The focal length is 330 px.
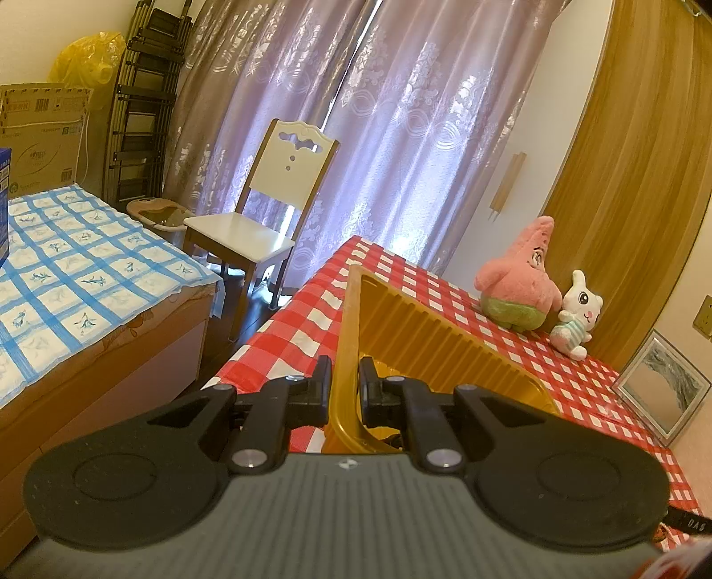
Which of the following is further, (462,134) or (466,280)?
(462,134)

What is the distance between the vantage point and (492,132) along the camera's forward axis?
1322 mm

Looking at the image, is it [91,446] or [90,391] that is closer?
[91,446]

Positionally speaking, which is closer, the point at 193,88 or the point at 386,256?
the point at 386,256

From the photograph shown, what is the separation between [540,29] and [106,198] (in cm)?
237.5

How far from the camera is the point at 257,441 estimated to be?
0.063m

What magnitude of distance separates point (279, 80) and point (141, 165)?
960 mm

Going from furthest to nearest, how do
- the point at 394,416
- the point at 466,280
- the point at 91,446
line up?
the point at 466,280, the point at 394,416, the point at 91,446

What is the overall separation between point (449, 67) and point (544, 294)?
4.083 ft

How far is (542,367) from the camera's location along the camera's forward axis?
523mm

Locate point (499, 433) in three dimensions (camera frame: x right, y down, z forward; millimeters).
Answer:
(34, 34, 63)

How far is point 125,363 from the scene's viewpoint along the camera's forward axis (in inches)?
23.61

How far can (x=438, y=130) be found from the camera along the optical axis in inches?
54.53

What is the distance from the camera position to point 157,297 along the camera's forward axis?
67.5 cm

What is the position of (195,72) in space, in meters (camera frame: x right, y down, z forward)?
(-0.898, -1.232, 1.518)

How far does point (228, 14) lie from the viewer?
53.35 inches

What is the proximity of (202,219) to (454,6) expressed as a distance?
1.593 metres

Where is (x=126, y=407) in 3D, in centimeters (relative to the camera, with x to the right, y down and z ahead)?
(-53.9, 30.5, 63.6)

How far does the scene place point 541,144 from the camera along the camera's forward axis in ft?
2.584

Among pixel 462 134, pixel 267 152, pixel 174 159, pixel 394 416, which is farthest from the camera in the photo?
pixel 174 159

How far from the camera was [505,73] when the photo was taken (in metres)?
1.207

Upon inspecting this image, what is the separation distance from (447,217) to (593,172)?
935mm

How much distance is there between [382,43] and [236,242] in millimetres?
1159
